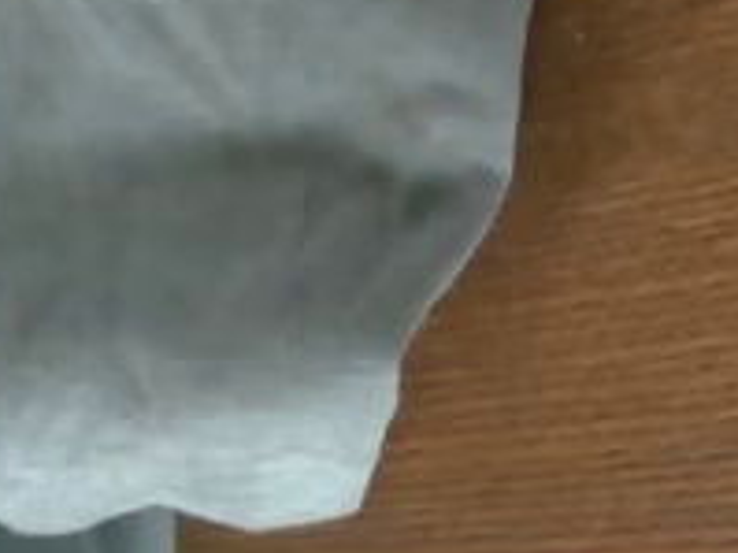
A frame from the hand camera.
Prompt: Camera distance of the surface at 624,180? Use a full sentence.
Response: The surface at 624,180 sits 16.9 centimeters from the camera.

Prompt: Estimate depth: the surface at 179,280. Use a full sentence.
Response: The distance between the lens and the surface at 179,280 is 19.7 centimeters.

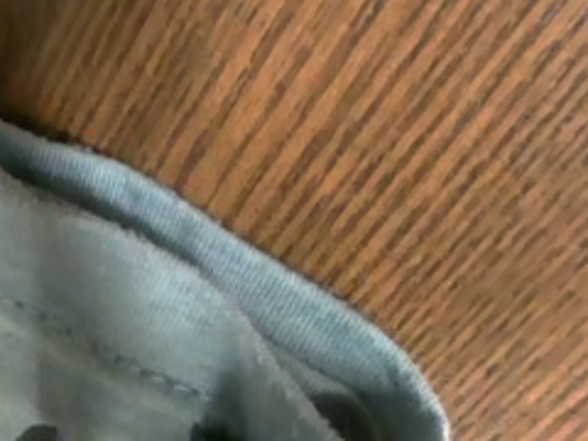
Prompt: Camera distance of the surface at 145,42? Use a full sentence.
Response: The surface at 145,42 sits 7.9 centimeters from the camera.

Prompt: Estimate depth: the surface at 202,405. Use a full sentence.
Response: The distance between the lens and the surface at 202,405 is 9.3 centimeters.

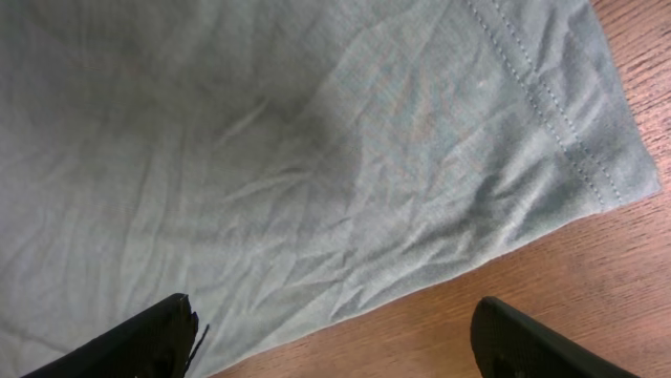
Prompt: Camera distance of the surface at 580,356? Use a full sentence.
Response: The surface at 580,356 sits 6.1 centimeters from the camera.

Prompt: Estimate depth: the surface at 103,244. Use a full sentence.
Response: The distance between the lens and the surface at 103,244 is 20.0 centimeters.

